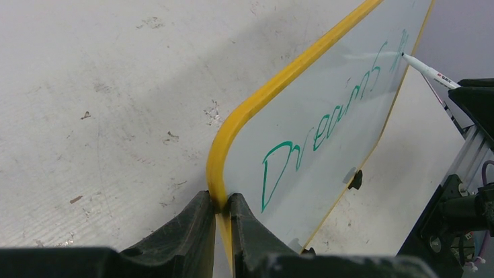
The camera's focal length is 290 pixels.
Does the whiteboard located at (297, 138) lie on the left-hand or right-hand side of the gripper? Right.
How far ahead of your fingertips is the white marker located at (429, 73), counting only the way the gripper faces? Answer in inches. 7.5 in.
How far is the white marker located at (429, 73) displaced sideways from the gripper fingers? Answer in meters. Right: 0.214 m.
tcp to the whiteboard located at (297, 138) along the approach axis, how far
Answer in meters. 0.054 m.
